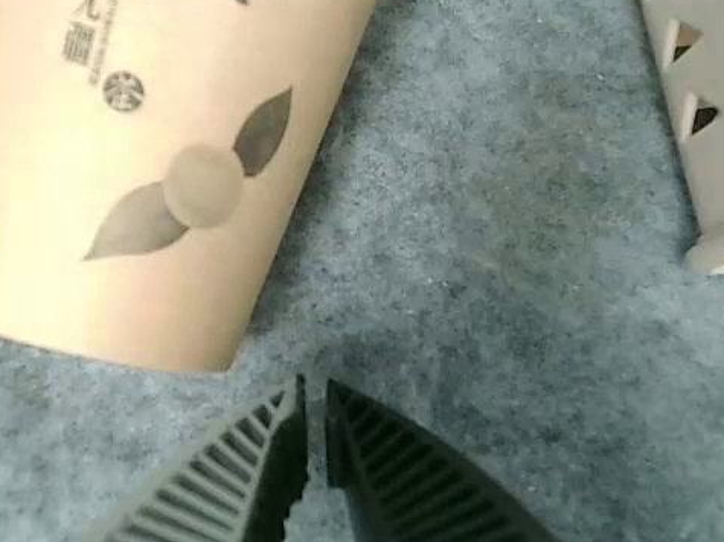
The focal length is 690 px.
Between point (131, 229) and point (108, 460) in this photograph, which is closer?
point (131, 229)

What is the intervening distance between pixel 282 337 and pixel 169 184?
0.195 ft

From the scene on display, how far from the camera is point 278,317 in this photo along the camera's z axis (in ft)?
0.59

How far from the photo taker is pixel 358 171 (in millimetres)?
184

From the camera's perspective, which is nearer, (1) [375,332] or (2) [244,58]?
(2) [244,58]

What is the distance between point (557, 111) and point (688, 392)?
0.08 metres

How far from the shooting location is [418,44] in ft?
0.62

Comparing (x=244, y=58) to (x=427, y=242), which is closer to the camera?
(x=244, y=58)

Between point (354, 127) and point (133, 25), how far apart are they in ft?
0.23

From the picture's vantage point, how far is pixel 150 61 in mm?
129

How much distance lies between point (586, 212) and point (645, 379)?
0.05m

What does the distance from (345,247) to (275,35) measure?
0.203 feet

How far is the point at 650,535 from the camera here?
0.17m

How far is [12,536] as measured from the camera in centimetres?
16.8

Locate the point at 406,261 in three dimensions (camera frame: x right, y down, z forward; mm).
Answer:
(12, -3, 181)

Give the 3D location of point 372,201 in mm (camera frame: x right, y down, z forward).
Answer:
(3, -18, 183)

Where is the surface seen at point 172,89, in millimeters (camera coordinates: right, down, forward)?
(-35, -34, 129)

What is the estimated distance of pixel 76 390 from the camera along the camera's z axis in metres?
0.17

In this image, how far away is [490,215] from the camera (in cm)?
18.4

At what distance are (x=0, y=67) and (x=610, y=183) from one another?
147 mm

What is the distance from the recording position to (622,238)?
18.4 cm
